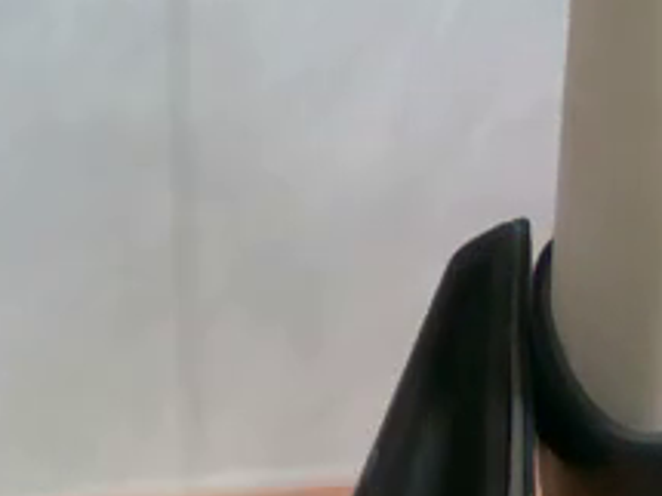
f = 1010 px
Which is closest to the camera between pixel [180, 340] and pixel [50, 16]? pixel [50, 16]
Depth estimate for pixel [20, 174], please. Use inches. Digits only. 24.7
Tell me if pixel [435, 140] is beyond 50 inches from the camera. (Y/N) N
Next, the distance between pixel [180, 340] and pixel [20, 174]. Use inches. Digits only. 5.7
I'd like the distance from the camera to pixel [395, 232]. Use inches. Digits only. 27.0
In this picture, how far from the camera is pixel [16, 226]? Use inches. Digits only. 25.3
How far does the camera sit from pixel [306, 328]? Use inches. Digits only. 27.9
